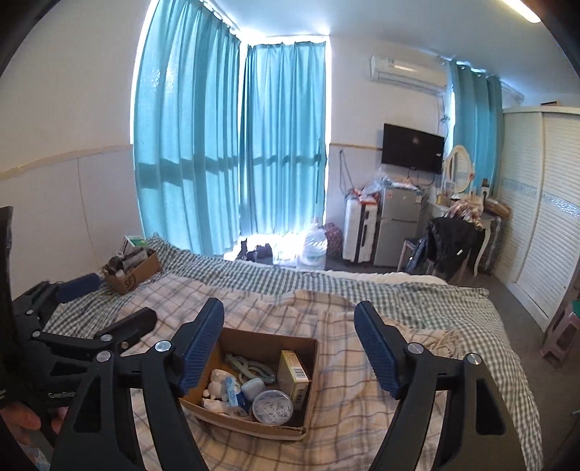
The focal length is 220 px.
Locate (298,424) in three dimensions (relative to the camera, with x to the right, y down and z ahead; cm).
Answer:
(1.4, 32.6, 30.4)

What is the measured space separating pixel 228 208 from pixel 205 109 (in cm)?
99.1

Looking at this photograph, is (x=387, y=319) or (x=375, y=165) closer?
(x=387, y=319)

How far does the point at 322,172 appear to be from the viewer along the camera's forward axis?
2.37 m

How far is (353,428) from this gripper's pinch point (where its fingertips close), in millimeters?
345

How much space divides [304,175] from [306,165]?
0.12 m

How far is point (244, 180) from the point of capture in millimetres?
2426

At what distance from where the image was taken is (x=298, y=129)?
222.8cm

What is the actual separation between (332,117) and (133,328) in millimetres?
2412

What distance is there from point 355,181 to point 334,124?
658mm

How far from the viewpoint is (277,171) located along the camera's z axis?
2.44 metres

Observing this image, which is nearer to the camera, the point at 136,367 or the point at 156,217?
the point at 136,367

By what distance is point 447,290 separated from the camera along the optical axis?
0.64m

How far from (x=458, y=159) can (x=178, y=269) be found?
106.68 inches

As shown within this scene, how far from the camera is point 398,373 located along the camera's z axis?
0.06 metres

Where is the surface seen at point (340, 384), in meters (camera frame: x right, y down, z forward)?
(0.102, 0.287, 0.380)

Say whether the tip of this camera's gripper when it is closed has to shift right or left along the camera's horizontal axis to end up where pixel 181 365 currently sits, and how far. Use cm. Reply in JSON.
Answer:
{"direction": "left", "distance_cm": 3.9}

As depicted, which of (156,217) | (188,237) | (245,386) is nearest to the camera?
(245,386)

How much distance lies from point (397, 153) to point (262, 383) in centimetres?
231.5

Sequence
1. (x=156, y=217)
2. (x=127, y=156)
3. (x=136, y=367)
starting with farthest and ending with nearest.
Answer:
(x=156, y=217), (x=127, y=156), (x=136, y=367)

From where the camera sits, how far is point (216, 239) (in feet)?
6.39

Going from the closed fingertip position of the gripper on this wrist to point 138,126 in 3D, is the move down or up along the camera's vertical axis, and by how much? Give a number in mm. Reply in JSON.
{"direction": "up", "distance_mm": 638}

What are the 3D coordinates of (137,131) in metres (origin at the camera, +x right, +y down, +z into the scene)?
(-0.786, -0.576, 0.844)

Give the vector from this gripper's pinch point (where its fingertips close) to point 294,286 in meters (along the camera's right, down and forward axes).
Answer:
(0.014, 0.102, 0.575)

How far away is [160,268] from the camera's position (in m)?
0.78

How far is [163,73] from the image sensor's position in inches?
34.04

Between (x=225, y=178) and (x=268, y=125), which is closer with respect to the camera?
(x=225, y=178)
